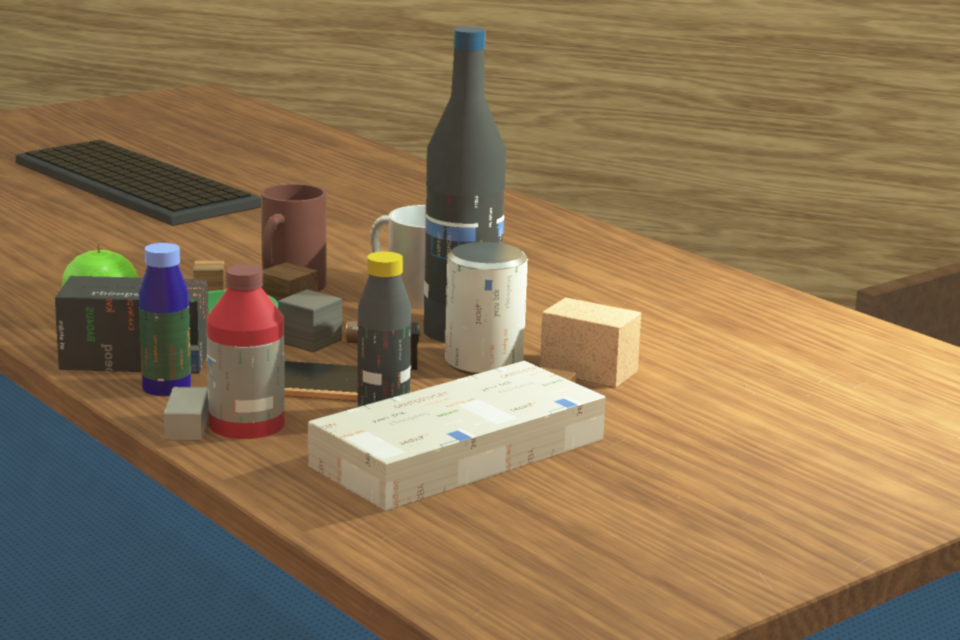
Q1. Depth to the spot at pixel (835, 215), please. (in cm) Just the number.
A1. 411

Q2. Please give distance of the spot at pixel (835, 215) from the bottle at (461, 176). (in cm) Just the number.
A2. 256

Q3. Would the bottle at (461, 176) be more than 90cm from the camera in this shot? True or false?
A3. true

